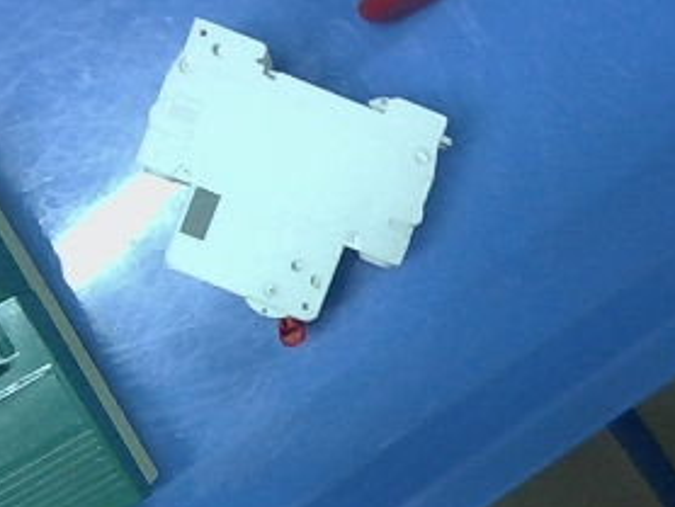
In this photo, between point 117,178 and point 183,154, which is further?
point 117,178

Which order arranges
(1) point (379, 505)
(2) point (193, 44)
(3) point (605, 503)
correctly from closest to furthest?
1. (2) point (193, 44)
2. (1) point (379, 505)
3. (3) point (605, 503)

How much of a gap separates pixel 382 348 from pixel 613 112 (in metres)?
0.099

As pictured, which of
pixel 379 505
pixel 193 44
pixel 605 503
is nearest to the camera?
pixel 193 44

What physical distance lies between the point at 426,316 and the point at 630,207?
7.0 cm

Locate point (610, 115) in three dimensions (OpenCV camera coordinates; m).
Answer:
(0.082, -0.042, 0.338)

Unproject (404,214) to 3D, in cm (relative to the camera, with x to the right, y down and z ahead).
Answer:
(1.8, -1.0, 30.5)

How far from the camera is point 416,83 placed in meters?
0.338

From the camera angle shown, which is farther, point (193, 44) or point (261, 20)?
point (261, 20)

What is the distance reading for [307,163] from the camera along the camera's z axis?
0.304m

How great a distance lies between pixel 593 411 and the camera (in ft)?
1.041

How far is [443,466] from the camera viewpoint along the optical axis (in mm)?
322

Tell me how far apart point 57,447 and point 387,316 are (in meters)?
0.103

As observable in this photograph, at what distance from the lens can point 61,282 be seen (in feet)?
1.111

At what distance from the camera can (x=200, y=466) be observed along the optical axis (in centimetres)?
34.1

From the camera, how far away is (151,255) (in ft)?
1.111

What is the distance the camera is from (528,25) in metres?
0.338

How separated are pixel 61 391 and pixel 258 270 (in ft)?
0.213

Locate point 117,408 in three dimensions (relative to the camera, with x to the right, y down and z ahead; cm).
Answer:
(-6.5, 4.6, 33.4)

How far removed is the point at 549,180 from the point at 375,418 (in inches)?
3.51

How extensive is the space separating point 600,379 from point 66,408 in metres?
0.150

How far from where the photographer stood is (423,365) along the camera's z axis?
0.340 meters
